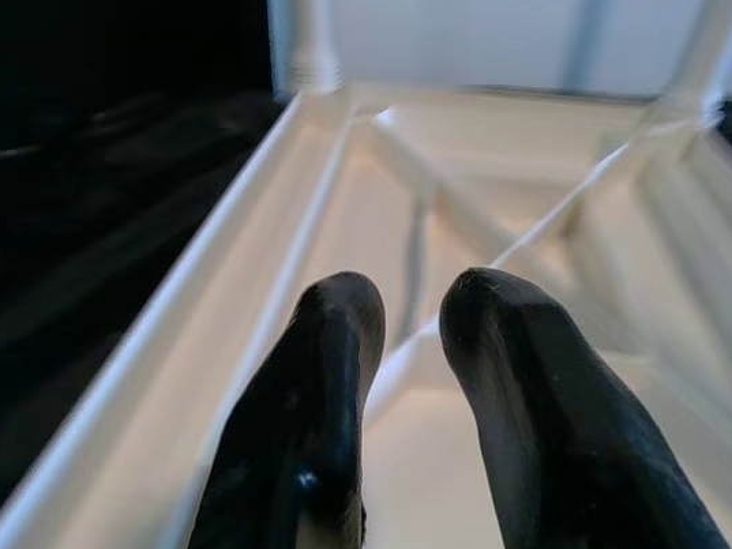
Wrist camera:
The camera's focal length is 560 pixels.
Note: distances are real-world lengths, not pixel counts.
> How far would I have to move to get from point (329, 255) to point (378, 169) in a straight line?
About 0.111 m.
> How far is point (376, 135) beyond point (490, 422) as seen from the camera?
About 0.332 m.
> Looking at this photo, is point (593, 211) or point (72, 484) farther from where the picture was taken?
Point (593, 211).
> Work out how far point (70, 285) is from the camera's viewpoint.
About 0.283 m.
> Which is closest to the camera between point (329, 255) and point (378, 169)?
Point (329, 255).
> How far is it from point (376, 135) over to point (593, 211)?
About 0.161 m.
